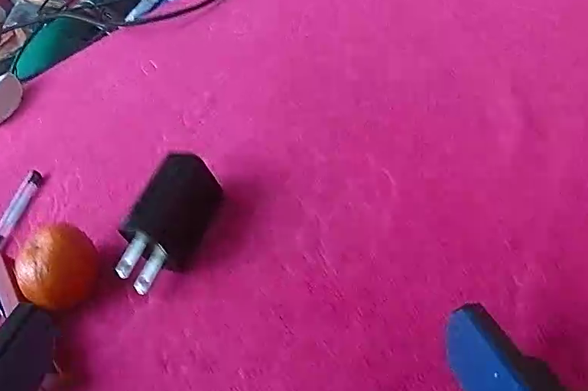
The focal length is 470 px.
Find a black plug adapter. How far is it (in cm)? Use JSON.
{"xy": [170, 216], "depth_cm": 18.2}
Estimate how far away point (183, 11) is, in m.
0.354
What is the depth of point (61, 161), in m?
0.293
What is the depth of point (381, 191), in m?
0.178
